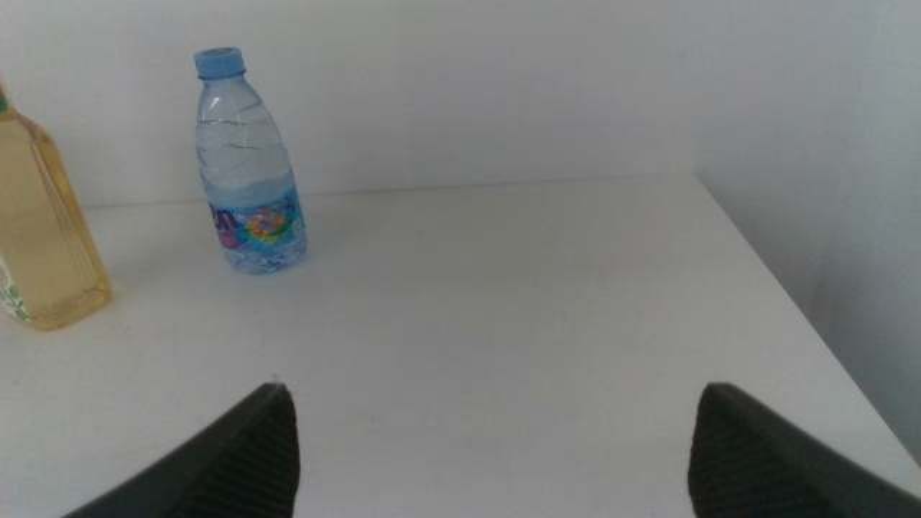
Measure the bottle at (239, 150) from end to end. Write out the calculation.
Physical size ≈ 17.0 cm
Opposite edges: (210, 48), (274, 271)
Apparent size = √((274 − 210)² + (271 − 48)²) = 232 px
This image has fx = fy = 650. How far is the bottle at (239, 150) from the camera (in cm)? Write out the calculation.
Distance = focal length × physical size ÷ apparent size = 650 × 17.0 ÷ 232 = 47.6 cm
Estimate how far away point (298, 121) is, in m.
0.61
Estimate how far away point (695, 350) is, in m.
0.40
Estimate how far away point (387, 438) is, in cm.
35.5
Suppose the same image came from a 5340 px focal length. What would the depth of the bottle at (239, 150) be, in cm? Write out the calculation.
Distance = focal length × physical size ÷ apparent size = 5340 × 17.0 ÷ 232 = 391.3 cm
